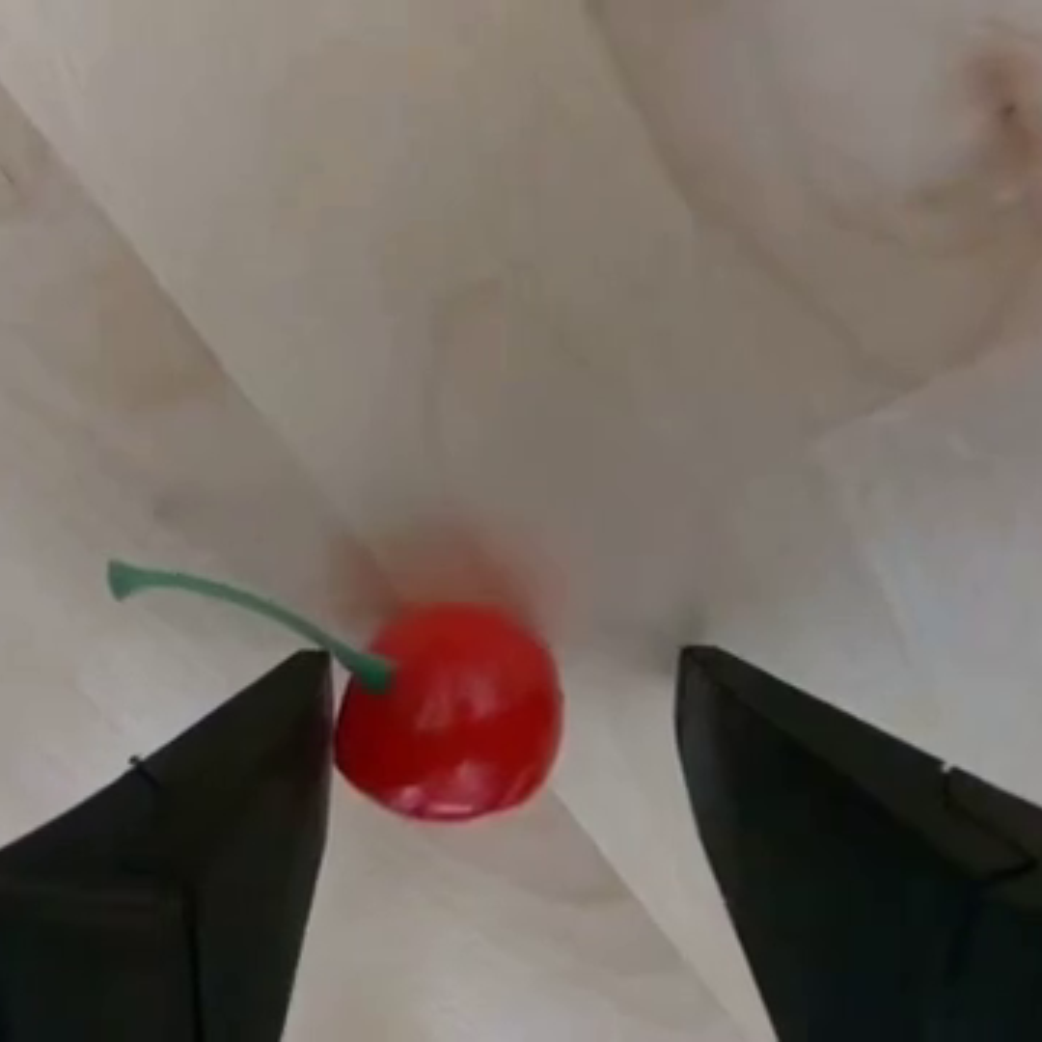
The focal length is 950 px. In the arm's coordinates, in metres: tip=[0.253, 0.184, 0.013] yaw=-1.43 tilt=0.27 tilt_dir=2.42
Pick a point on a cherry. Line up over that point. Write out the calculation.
Cherry: at (447, 713)
Spot straight below the gripper: (508, 689)
Offset right in the picture ≈ -0.007 m
Offset up in the picture ≈ -0.001 m
Picture right, in the arm's axes = (cos(yaw), sin(yaw)) = (cos(-1.43), sin(-1.43)) = (0.140, -0.990)
Picture up, in the arm's axes = (-sin(yaw), cos(yaw)) = (0.990, 0.140)
Move = offset right * picture right + offset up * picture up = -0.007 * (0.140, -0.990) + (-0.001) * (0.990, 0.140) = (-0.002, 0.007) m
Goal = tip + move = (0.253, 0.184) + (-0.002, 0.007) = (0.251, 0.191) m
Length of the move = sqrt((-0.002)^2 + 0.007^2) = 0.007 m
Lined up before moving (within 0.02 m)? 0.007 < 0.02, so yes
